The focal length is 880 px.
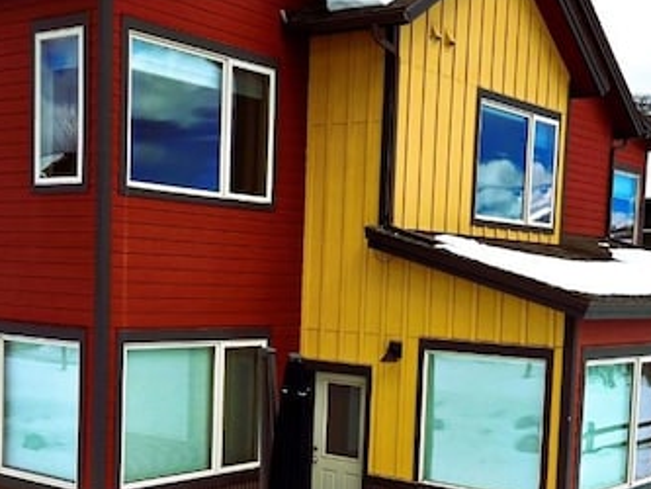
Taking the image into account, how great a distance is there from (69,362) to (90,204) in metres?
1.52

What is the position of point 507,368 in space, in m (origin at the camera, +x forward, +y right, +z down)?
(8.96, 1.76, 1.22)

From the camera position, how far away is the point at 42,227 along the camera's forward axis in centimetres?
806

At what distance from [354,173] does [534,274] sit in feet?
7.21

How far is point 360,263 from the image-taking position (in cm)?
969

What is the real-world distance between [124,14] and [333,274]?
3.71 metres

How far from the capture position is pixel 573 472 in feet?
28.8

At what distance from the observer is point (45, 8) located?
793cm

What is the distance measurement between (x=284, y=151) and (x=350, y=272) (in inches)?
59.5

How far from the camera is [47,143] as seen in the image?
317 inches

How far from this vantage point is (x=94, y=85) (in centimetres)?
765

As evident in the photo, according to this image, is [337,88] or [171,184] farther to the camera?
[337,88]

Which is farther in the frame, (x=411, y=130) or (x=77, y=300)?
(x=411, y=130)

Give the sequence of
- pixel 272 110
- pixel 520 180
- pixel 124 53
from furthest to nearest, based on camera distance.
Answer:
pixel 520 180 → pixel 272 110 → pixel 124 53

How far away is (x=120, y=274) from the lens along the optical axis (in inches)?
306

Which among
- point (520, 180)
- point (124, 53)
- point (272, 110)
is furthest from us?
point (520, 180)

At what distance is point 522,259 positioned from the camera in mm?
9620

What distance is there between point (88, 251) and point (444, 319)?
12.2 ft

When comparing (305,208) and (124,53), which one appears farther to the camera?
(305,208)

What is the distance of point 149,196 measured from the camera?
26.3 feet

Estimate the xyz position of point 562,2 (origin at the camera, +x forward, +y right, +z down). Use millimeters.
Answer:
(11699, 2972, -3072)

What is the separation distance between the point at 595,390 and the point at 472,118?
3485 mm

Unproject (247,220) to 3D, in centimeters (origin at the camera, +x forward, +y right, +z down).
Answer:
(919, -82, -26)
